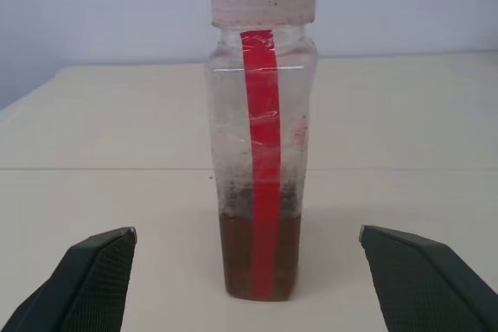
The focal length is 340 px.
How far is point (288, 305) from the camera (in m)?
0.193
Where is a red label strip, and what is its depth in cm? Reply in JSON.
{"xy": [258, 45], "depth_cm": 13.0}
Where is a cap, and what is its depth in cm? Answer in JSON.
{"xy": [243, 13], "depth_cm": 12.5}
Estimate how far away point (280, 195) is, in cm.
16.3
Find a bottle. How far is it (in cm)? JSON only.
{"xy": [260, 67], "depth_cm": 13.1}
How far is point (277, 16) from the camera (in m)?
0.126
